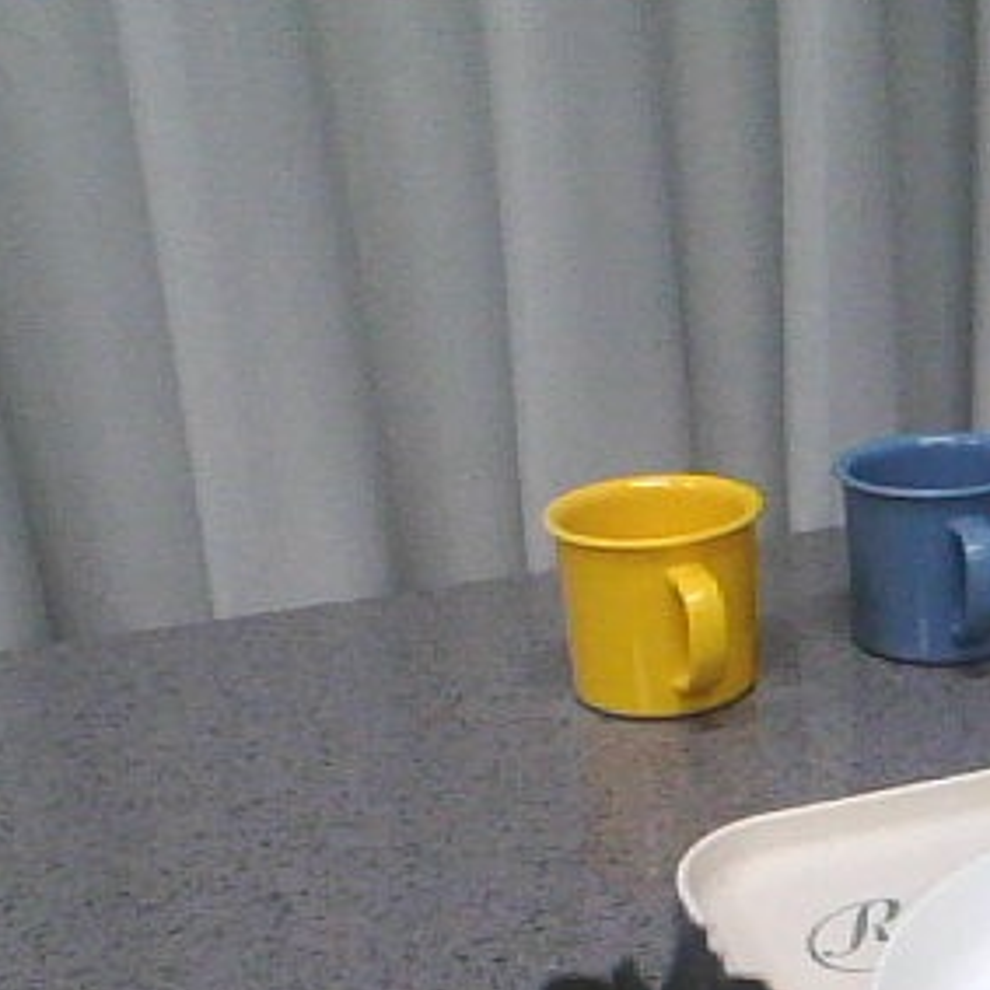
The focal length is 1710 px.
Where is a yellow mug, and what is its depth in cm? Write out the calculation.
Pixel: (655, 550)
Edge pixels: (564, 594), (757, 594)
Apparent size = 757 - 564 = 193 px
Physical size ≈ 6.8 cm
Distance from the camera = focal length · physical size / apparent size = 1710 · 6.8 / 193 = 60.2 cm
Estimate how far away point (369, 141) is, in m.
0.70
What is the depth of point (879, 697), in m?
0.61
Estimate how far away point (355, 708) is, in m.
0.64
